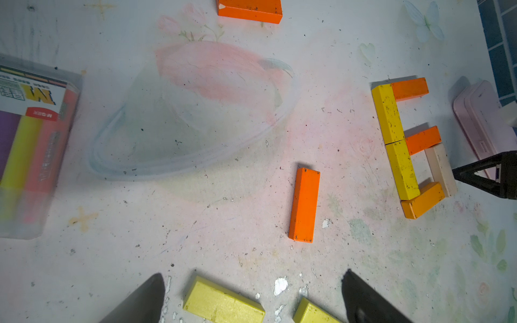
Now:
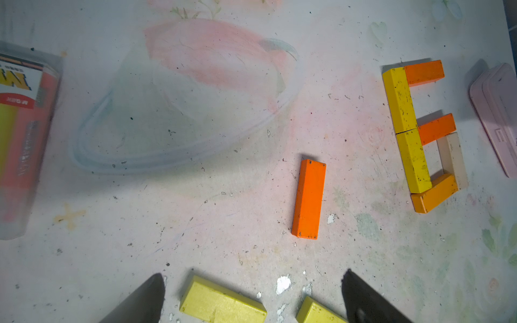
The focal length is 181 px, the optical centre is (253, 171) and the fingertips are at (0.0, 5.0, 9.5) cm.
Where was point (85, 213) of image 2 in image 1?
[97, 216]
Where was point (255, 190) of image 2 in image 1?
[254, 196]
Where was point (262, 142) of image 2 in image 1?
[261, 151]
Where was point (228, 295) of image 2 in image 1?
[229, 295]
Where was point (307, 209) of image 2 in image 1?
[303, 214]
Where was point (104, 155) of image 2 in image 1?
[117, 163]
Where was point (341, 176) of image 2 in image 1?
[335, 184]
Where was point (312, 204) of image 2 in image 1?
[308, 210]
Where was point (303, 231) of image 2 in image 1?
[299, 235]
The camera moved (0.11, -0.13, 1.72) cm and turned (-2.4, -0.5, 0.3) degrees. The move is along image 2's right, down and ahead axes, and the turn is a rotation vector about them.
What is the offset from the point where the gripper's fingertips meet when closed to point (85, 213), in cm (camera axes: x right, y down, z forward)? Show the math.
Same point in image 1: (97, 216)
Lens distortion: small
Corrected for the turn = (97, 216) rotated by (2.4, 0.5, -0.3) degrees = (101, 209)
Shift in x = 101 - 85 = 16 px
Pixels from centre = 101 - 253 = -152 px
Depth = (focal length × move right - pixels from centre × move ahead) / shift = (181 × 0.11 - (-152) × 1.72) / 16 = (19.91 - (-261.44)) / 16 = 281.35 / 16 = 17.6 cm
Right of the camera ≈ -16.3 cm
Down from the camera ≈ 3.8 cm
Offset = (right, down, depth) - fingertips = (-16.3, 3.8, 17.6) - (0.0, 5.0, 9.5) = (-16.3, -1.2, 8.1) cm
Is that point where the fingertips would close? no
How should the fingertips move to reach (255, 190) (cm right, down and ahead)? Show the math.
Same point in image 1: (254, 196)
Lens distortion: small
Corrected for the turn = (254, 196) rotated by (2.4, 0.5, -0.3) degrees = (256, 188)
Shift in y = 188 - 190 = -2 px, too small to triangulate
Estimated depth ≈ 21.5 cm
Right of the camera = (x - centre x) × depth / focal length = (255 - 253) × 21.5 / 181 = 0.2 cm
Down from the camera = (y - centre y) × depth / focal length = (190 - 171) × 21.5 / 181 = 2.3 cm
Offset = (right, down, depth) - fingertips = (0.2, 2.3, 21.5) - (0.0, 5.0, 9.5) = (0.2, -2.7, 12.0) cm
Is that point where the fingertips would close? no
